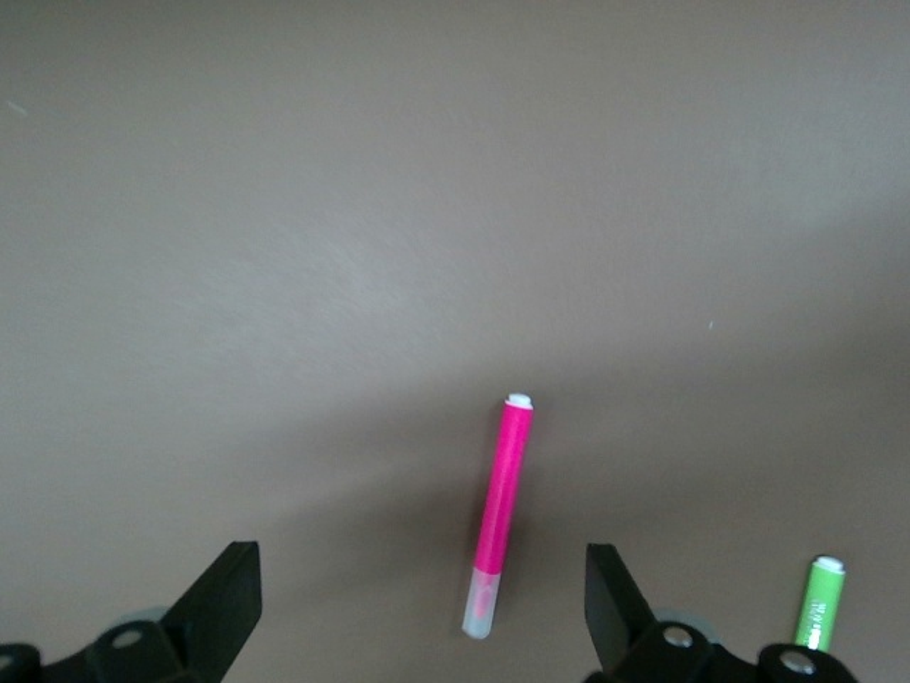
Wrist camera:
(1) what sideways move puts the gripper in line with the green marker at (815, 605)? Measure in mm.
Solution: 220 mm right
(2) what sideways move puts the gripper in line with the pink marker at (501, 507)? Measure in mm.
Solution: 32 mm right
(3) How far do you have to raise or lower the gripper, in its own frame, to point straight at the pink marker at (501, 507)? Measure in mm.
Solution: 35 mm down
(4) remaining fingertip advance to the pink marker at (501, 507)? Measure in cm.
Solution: around 12.9 cm
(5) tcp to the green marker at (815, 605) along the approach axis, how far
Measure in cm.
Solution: around 14.9 cm
